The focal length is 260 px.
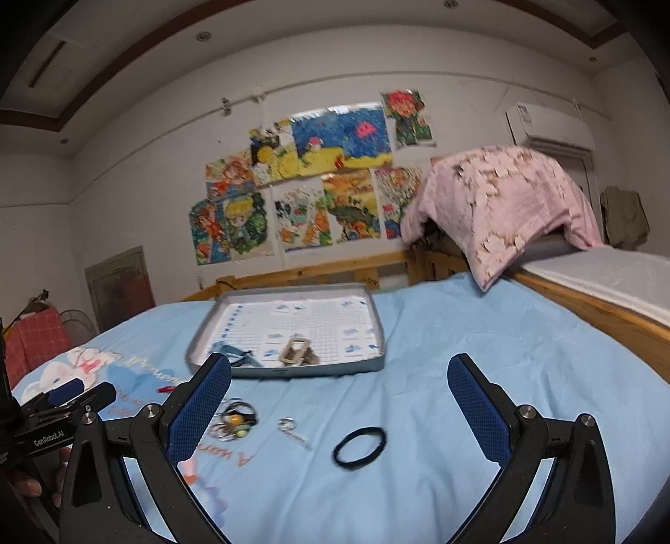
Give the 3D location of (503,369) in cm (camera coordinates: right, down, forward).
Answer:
(19.5, 10.2, 24.5)

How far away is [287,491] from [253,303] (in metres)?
0.475

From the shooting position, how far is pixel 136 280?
1.461 meters

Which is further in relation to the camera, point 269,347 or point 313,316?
point 313,316

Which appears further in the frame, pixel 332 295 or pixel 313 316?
pixel 332 295

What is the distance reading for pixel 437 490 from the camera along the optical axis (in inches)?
5.43

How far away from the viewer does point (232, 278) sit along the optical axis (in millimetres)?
1375

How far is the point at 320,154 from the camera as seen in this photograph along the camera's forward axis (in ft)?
4.070

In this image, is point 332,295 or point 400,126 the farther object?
point 400,126

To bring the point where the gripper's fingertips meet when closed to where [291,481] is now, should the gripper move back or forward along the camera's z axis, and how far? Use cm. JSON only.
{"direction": "forward", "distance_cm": 5.9}

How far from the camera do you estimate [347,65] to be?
3.635 feet

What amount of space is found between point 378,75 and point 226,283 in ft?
4.858

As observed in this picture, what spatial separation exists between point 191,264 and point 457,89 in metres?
1.950

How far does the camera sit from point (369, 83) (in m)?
1.132

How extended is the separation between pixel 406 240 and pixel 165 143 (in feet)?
5.400

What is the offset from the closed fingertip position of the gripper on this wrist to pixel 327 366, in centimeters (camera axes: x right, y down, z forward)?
(-1.6, 9.1, 24.9)

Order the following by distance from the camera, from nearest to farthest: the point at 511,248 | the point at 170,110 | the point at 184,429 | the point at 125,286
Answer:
1. the point at 184,429
2. the point at 511,248
3. the point at 170,110
4. the point at 125,286

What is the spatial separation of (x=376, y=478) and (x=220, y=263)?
143.8cm

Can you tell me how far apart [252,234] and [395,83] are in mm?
1202

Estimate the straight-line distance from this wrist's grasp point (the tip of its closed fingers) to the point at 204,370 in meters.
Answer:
0.068

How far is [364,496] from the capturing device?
0.518 feet

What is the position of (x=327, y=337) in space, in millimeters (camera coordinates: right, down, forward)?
(-18, 103, 477)

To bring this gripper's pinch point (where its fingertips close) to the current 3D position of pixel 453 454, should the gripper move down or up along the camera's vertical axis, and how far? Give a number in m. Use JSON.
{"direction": "down", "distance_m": 0.108}

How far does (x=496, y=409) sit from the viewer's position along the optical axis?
0.063m

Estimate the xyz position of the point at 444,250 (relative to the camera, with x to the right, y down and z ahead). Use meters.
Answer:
(0.432, -0.132, 0.972)

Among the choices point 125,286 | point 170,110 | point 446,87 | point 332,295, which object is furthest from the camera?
point 125,286

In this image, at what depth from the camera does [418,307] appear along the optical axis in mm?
510
